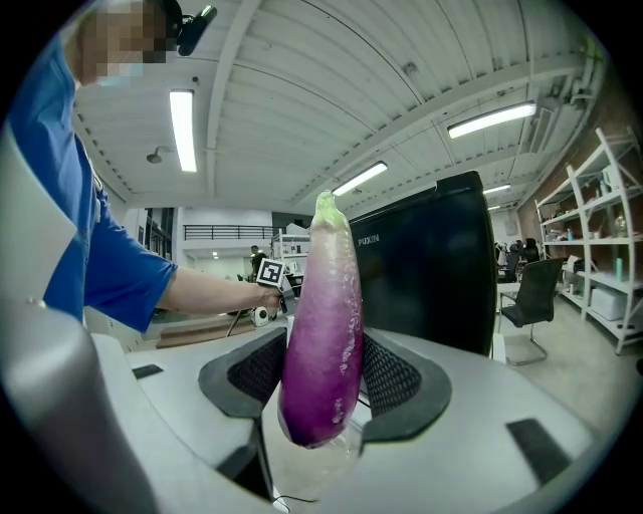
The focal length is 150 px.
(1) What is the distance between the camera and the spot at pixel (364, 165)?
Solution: 2.57m
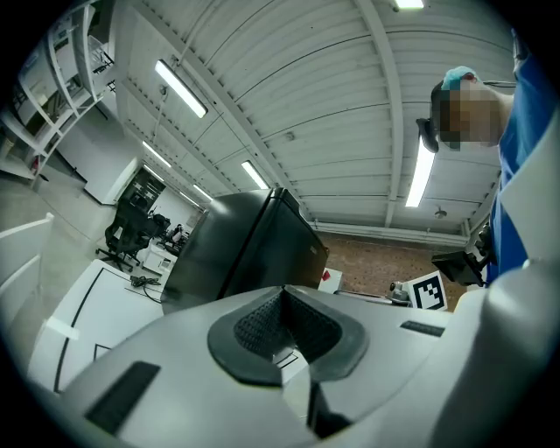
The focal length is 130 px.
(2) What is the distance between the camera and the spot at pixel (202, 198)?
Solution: 4.80m
